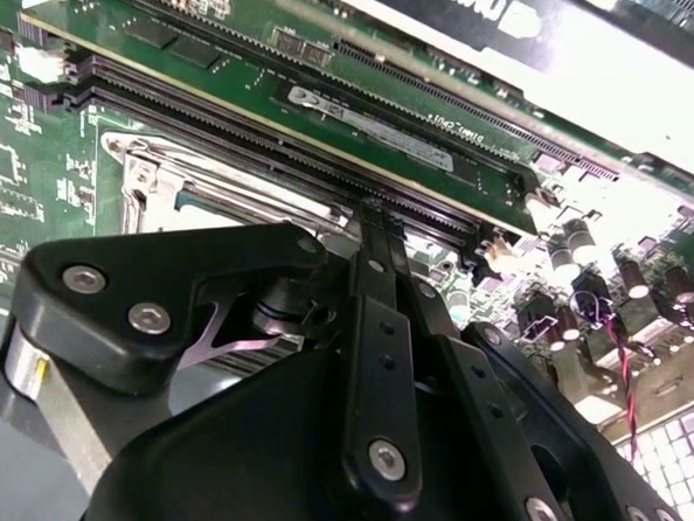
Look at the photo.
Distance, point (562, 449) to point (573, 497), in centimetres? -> The actual distance between point (562, 449) and point (573, 497) is close to 0.9 centimetres.
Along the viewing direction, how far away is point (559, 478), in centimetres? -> The depth of point (559, 478) is 9.2 centimetres.
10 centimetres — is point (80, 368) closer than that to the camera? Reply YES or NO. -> YES
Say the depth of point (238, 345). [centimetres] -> Point (238, 345) is at a depth of 10.4 centimetres.
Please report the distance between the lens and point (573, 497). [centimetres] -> Looking through the camera, point (573, 497) is about 8.8 centimetres away.
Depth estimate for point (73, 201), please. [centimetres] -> The camera sees point (73, 201) at a depth of 17.8 centimetres.
